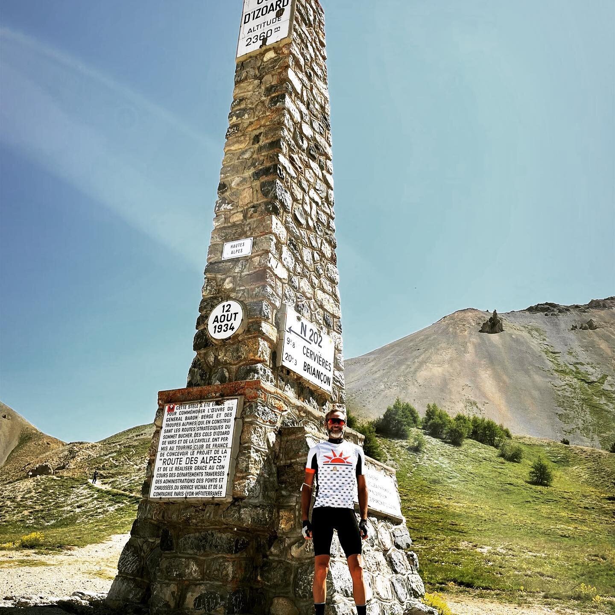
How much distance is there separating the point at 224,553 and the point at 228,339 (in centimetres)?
195

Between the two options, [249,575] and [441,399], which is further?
[441,399]

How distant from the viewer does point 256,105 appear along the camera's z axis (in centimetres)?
632

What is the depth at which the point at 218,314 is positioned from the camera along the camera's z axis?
5.23 meters

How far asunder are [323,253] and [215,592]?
4103 mm

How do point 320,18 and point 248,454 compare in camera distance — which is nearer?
point 248,454

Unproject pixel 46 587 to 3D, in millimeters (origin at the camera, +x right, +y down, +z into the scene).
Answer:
(-2775, 2979, 5270)

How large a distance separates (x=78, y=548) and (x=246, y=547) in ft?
30.7

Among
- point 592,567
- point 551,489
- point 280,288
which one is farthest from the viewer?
point 551,489

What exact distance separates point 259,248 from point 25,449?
158 ft

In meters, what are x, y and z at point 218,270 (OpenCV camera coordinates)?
(-0.99, -0.41, 5.55)

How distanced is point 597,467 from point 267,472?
43.6 metres

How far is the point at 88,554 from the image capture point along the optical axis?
33.9 ft

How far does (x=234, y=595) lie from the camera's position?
3896mm

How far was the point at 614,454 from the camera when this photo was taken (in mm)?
42594

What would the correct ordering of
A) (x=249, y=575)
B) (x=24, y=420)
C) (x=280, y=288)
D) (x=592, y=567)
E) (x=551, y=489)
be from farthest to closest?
(x=24, y=420)
(x=551, y=489)
(x=592, y=567)
(x=280, y=288)
(x=249, y=575)

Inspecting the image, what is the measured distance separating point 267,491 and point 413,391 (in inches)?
2633

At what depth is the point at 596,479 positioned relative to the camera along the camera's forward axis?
37.1 meters

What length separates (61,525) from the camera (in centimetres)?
1809

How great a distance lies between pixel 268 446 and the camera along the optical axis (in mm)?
4531

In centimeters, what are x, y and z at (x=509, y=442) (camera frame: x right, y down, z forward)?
(1794, 1199, 4400)

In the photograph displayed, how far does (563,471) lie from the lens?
39312 mm

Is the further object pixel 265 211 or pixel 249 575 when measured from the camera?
pixel 265 211
